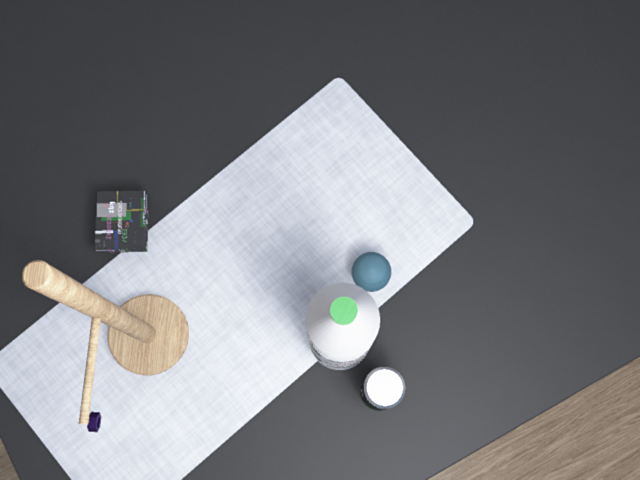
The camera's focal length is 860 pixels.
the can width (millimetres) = 56
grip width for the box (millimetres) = 74
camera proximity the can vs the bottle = bottle
